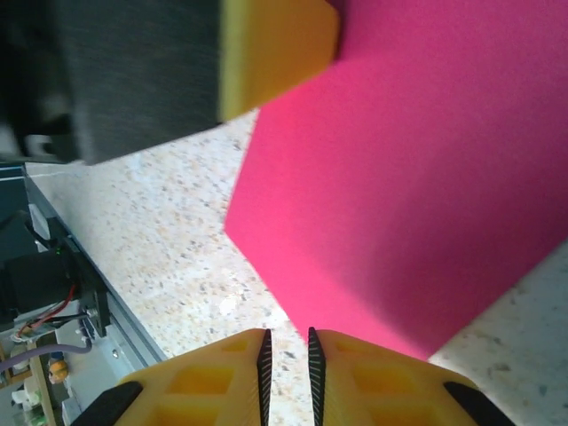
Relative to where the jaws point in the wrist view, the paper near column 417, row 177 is 42 millimetres up.
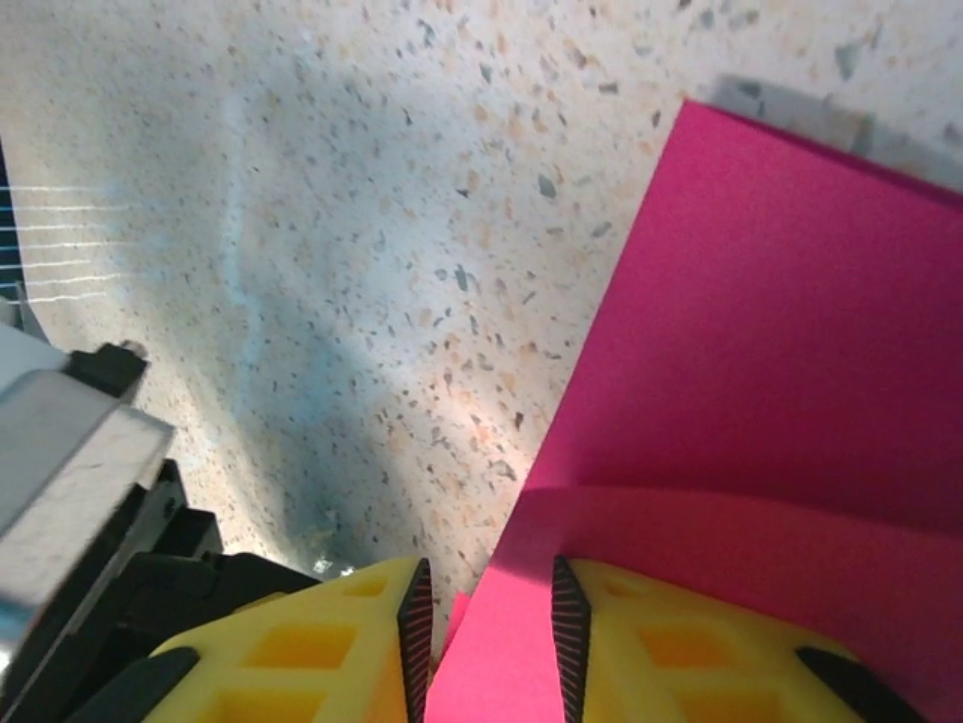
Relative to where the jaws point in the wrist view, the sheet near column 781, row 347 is 45 millimetres up.
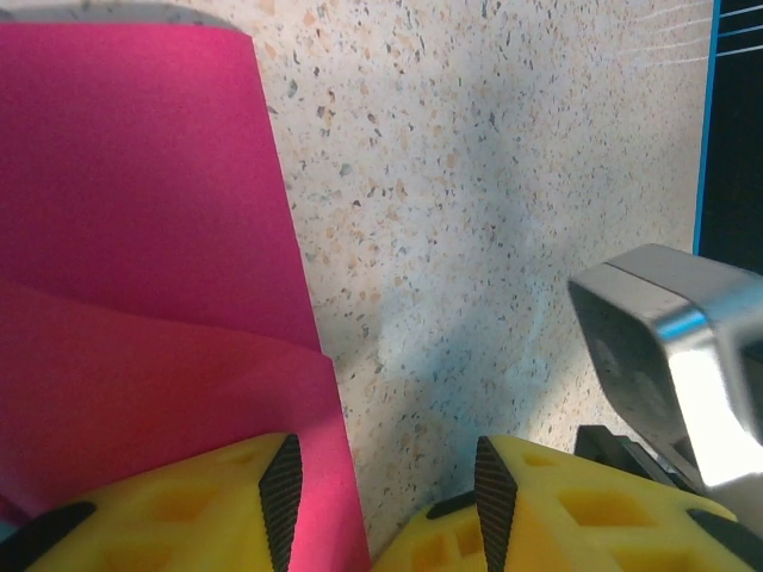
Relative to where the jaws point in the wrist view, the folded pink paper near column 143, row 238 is 47 millimetres up.
